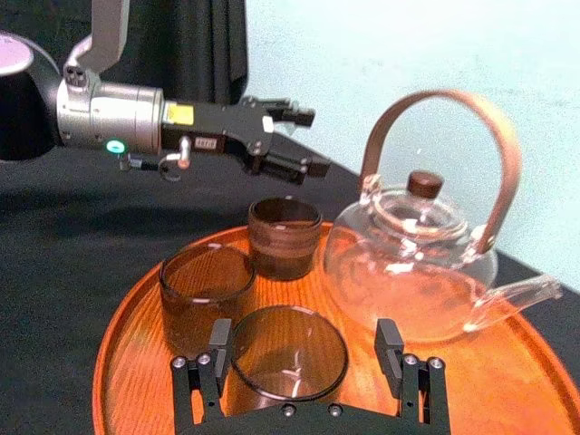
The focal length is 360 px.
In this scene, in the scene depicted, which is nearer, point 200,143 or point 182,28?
point 200,143

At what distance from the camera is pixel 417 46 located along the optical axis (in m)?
0.505

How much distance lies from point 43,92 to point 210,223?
8.45 inches

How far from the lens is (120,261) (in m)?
0.355

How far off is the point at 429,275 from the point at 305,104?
0.578 meters

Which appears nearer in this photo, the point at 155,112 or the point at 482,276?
the point at 482,276

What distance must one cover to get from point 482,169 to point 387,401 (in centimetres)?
33.9

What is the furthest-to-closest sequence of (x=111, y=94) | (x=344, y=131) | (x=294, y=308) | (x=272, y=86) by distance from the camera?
(x=272, y=86)
(x=344, y=131)
(x=111, y=94)
(x=294, y=308)

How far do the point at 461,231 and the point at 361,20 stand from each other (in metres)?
0.464

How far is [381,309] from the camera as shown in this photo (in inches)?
10.94

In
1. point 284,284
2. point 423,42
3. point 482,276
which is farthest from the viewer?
point 423,42

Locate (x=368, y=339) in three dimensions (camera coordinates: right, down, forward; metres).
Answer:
(0.062, 0.094, 0.287)

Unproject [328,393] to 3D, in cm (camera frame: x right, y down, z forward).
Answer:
(1.8, 8.4, 17.4)

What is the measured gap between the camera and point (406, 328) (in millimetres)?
275

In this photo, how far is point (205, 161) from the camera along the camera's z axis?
638 millimetres

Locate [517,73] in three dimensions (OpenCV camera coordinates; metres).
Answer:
(0.256, -0.169, 0.401)

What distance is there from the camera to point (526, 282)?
240mm

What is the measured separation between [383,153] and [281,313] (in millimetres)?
437

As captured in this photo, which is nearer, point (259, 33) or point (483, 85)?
point (483, 85)

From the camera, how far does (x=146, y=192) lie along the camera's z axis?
1.644 feet

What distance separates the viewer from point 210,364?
0.150m

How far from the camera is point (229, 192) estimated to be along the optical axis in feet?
1.727

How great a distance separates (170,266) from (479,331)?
26.2 centimetres
